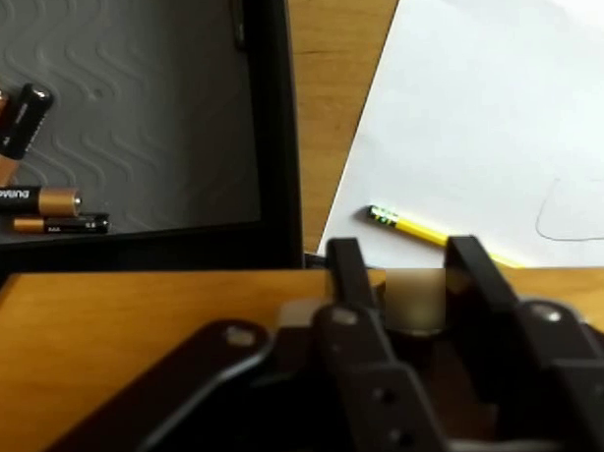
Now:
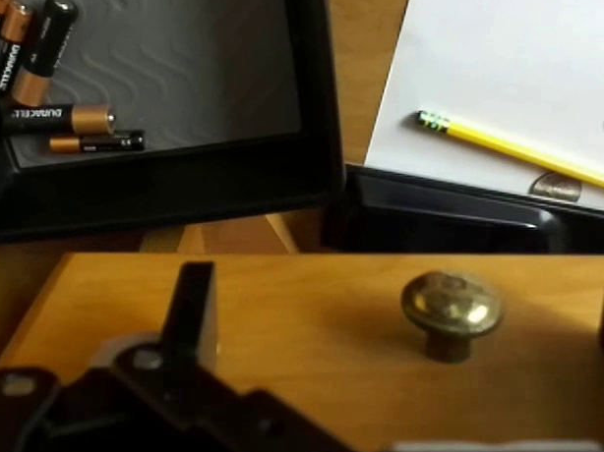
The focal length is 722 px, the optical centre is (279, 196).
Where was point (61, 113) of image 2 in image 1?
[28, 194]
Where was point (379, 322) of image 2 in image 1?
hidden
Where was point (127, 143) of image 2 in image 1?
[91, 226]
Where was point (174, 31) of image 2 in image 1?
[145, 122]
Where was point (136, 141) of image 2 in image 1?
[100, 223]
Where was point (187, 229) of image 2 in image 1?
hidden
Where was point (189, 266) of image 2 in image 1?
on the gripper
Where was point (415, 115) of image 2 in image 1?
[367, 209]
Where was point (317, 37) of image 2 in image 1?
[284, 137]
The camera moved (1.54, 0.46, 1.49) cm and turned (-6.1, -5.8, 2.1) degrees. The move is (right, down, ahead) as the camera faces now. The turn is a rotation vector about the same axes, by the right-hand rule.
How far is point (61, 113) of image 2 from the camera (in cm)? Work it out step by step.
In image 1: (28, 194)
Lens distortion: small
With the camera's turn undone = (28, 194) rotated by (6.1, 5.8, -2.1) degrees = (105, 126)
Disparity in x = 105 - 61 = 44 px
Pixels from centre = 105 - 279 = -174 px
Depth = (focal length × move right - pixels from centre × move ahead) / disparity = (722 × 1.54 - (-174) × 1.49) / 44 = (1111.88 - (-259.26)) / 44 = 1371.14 / 44 = 31.2 cm
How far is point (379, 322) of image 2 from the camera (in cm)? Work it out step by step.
In image 1: hidden, so can't triangulate
Depth by eye ≈ 18.0 cm
